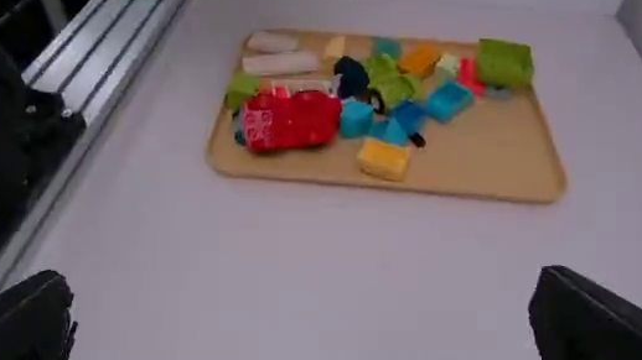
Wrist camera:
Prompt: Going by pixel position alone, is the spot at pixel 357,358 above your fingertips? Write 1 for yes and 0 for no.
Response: 0

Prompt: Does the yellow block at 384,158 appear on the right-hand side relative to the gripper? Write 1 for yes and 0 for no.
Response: 1

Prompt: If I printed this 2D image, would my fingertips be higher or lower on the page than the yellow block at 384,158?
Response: lower

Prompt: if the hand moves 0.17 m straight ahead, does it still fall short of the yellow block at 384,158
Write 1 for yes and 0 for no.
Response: 1

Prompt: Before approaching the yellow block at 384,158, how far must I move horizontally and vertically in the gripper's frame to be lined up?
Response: right 0.084 m / down 0.182 m

